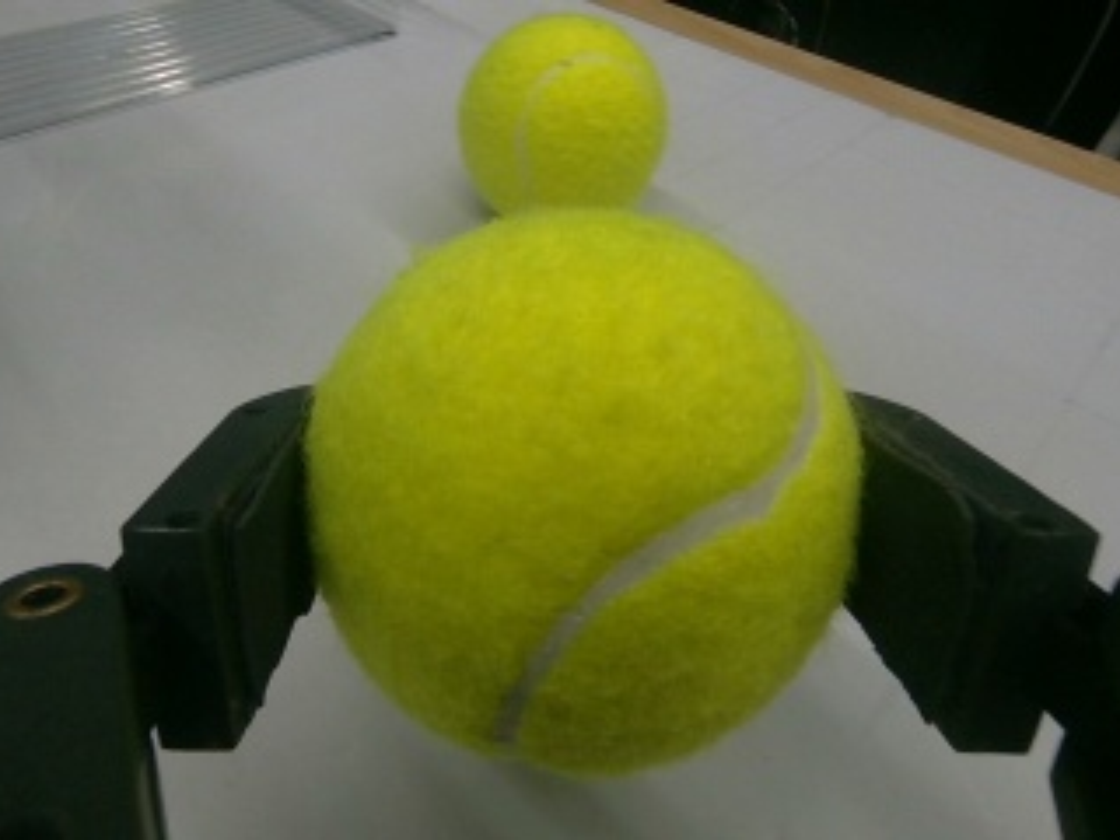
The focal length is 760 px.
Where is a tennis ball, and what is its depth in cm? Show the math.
Location: (561, 120)
Endpoints: (459, 118), (661, 105)
Size in the image = sqrt((661 - 459)^2 + (118 - 105)^2) = 202 px
True size ≈ 6.0 cm
Depth = focal length * true size / size in the image = 760 * 6.0 / 202 = 22.6 cm
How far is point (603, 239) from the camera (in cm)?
7.1
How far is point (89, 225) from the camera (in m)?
0.243
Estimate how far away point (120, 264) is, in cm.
23.0
